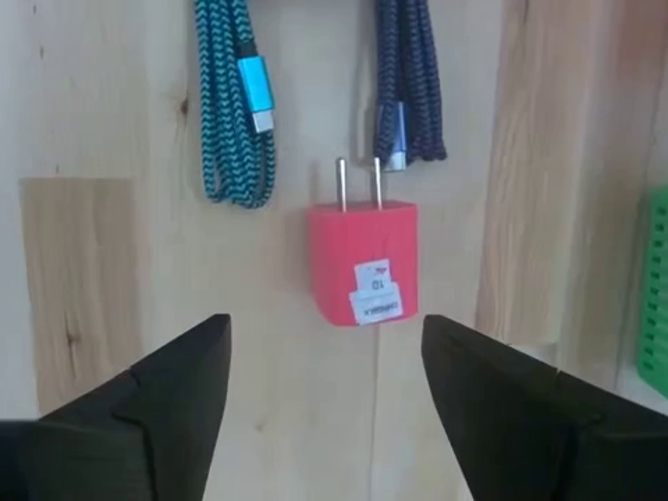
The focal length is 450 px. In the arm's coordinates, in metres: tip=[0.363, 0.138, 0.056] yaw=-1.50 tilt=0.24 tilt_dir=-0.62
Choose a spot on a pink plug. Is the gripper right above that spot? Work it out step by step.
Pink plug: pixel (363, 260)
Where the gripper would land: (286, 271)
Error right in the picture ≈ 0.020 m
Error up in the picture ≈ 0.010 m
Picture right, in the arm's axes = (cos(yaw), sin(yaw)) = (cos(-1.50), sin(-1.50)) = (0.071, -0.997)
Picture up, in the arm's axes = (-sin(yaw), cos(yaw)) = (0.997, 0.071)
Move = error right × picture right + error up × picture up = 0.020 × (0.071, -0.997) + 0.010 × (0.997, 0.071) = (0.011, -0.019) m
Goal = tip + move = (0.363, 0.138) + (0.011, -0.019) = (0.374, 0.119) m
Distance to move = √(0.011² + (-0.019)²) = 0.022 m
Lined up (within 0.02 m)? 0.022 ≥ 0.02, so no
